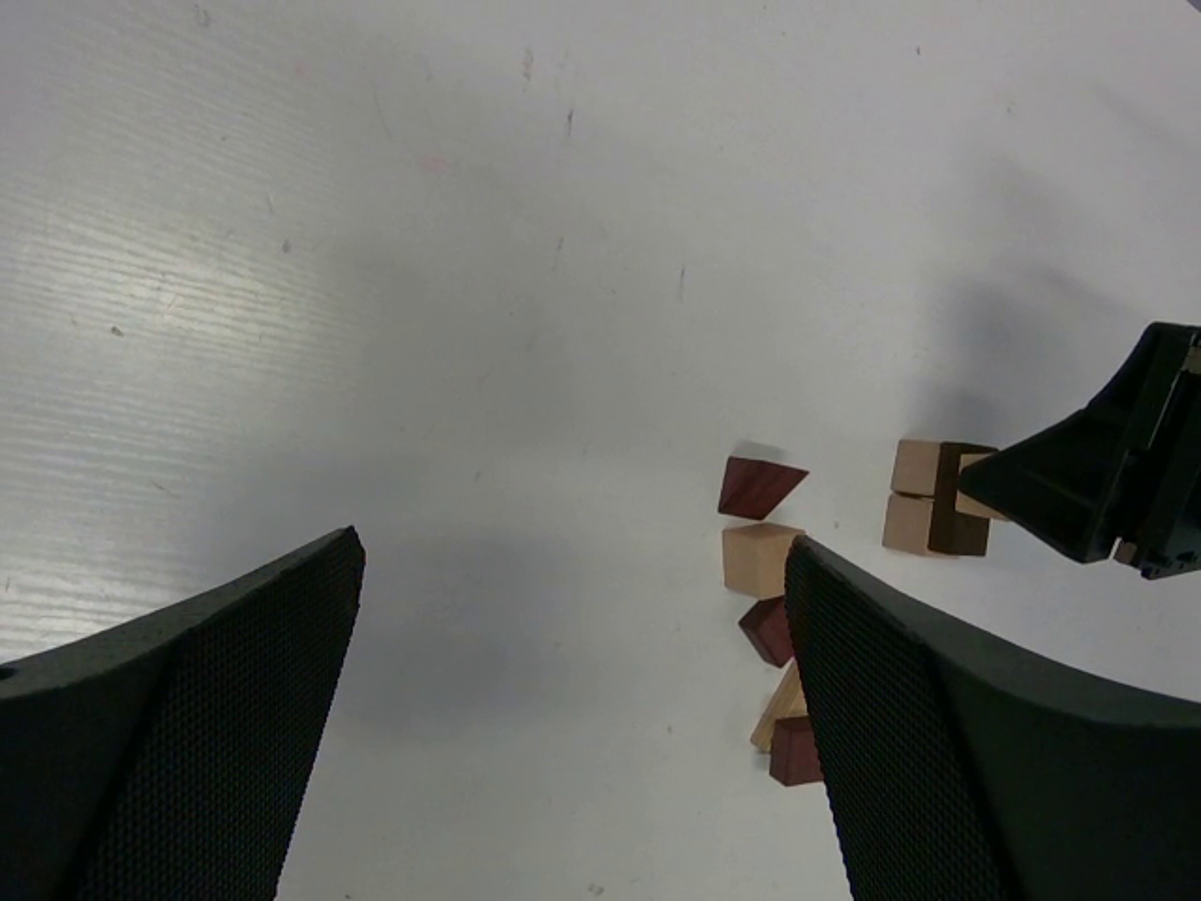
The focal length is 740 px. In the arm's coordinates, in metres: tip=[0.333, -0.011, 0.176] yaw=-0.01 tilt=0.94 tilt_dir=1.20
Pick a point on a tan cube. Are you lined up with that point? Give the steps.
Tan cube: at (753, 549)
Where the gripper would land if lowered vertically: (407, 486)
Offset right in the picture ≈ 0.158 m
Offset up in the picture ≈ -0.030 m
Picture right, in the arm's axes = (cos(yaw), sin(yaw)) = (cos(-0.01), sin(-0.01)) = (1.000, -0.010)
Picture up, in the arm's axes = (-sin(yaw), cos(yaw)) = (0.010, 1.000)
Move = offset right × picture right + offset up × picture up = 0.158 × (1.000, -0.010) + (-0.030) × (0.010, 1.000) = (0.158, -0.032) m
Target = tip + move = (0.333, -0.011) + (0.158, -0.032) = (0.491, -0.043) m
Distance to move = √(0.158² + (-0.032)²) = 0.161 m
Lined up (within 0.02 m)? 0.161 ≥ 0.02, so no
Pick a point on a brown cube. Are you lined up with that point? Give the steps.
Brown cube: at (794, 749)
Where the gripper would land if lowered vertically: (407, 486)
Offset right in the picture ≈ 0.187 m
Offset up in the picture ≈ -0.134 m
Picture right, in the arm's axes = (cos(yaw), sin(yaw)) = (cos(-0.01), sin(-0.01)) = (1.000, -0.010)
Picture up, in the arm's axes = (-sin(yaw), cos(yaw)) = (0.010, 1.000)
Move = offset right × picture right + offset up × picture up = 0.187 × (1.000, -0.010) + (-0.134) × (0.010, 1.000) = (0.186, -0.136) m
Target = tip + move = (0.333, -0.011) + (0.186, -0.136) = (0.519, -0.147) m
Distance to move = √(0.186² + (-0.136)²) = 0.230 m
Lined up (within 0.02 m)? 0.230 ≥ 0.02, so no
